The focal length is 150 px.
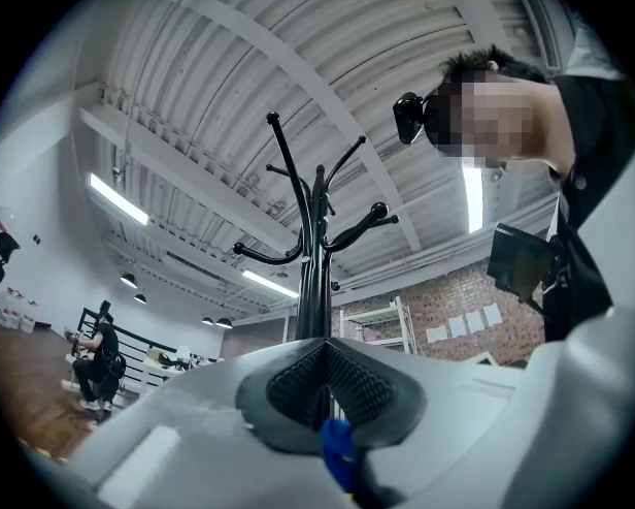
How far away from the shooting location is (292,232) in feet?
8.184

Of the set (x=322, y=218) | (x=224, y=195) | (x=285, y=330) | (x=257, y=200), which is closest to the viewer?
(x=322, y=218)

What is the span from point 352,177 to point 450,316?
2.439 m

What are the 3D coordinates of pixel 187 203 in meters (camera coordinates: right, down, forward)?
(-2.081, -0.822, 2.026)

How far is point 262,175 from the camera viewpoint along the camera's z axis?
174.3 cm

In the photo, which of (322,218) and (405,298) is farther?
(405,298)

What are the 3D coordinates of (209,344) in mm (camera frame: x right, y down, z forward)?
(-3913, 3191, 4481)

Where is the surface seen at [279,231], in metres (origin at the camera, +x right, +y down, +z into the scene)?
(-0.562, -0.340, 2.284)

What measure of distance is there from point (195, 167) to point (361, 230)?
233.1 centimetres

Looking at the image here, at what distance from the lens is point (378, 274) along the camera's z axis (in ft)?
8.778

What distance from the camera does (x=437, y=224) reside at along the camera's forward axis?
2.115 metres

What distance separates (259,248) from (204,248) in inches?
51.79

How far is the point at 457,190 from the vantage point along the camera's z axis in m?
1.602

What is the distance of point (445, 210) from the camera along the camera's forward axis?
1.881m

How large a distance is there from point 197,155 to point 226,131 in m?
0.537

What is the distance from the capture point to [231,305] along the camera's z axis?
4.488 meters

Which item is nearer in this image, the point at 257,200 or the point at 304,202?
the point at 304,202

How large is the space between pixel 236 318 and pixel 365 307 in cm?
488.7

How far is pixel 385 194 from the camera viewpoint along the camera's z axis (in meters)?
1.561

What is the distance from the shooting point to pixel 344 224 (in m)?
2.319

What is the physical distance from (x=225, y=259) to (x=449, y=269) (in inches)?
174.06

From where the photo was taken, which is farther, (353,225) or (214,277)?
(214,277)

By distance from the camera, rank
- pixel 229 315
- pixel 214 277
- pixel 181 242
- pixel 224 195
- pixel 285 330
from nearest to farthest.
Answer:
pixel 224 195 < pixel 181 242 < pixel 214 277 < pixel 285 330 < pixel 229 315
